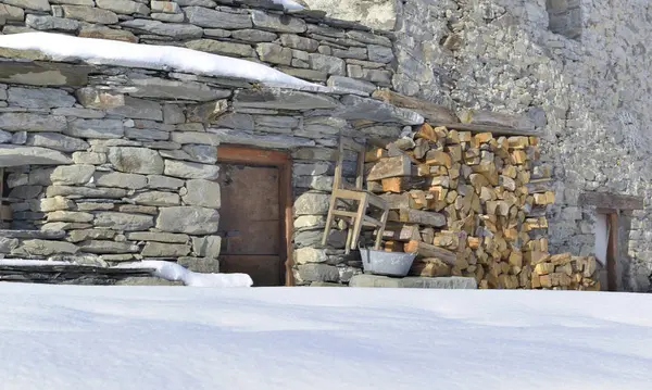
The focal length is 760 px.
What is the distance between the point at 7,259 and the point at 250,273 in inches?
93.7

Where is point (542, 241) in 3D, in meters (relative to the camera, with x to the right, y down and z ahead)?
(2.43, 0.52, 8.49)

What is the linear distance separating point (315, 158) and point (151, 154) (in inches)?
64.6

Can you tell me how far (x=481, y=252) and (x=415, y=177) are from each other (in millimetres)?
1065

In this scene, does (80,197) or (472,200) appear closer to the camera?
(80,197)

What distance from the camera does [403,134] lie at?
7438 mm

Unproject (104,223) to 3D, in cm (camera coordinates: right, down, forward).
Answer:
(-179, 23, 615)

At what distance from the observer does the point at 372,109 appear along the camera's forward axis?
697 cm

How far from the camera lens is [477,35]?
28.5 ft

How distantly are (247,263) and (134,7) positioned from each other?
8.39 feet

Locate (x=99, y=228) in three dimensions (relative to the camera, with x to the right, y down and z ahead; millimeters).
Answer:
(-1831, 272, 6133)

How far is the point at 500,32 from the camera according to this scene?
8969 mm

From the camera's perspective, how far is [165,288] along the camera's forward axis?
13.6 ft

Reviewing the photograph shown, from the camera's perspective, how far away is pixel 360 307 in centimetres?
353

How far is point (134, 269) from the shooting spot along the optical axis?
19.3ft

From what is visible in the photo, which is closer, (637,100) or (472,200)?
(472,200)

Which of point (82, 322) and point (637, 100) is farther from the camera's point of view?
point (637, 100)

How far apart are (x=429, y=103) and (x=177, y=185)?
2.74 m

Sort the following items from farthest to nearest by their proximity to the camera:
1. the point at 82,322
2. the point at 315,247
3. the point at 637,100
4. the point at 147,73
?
the point at 637,100 → the point at 315,247 → the point at 147,73 → the point at 82,322

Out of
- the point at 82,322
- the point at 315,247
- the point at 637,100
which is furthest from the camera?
the point at 637,100

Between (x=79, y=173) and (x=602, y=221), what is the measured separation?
7.05 metres

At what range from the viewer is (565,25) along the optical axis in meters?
10.2

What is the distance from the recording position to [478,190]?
7.84 metres
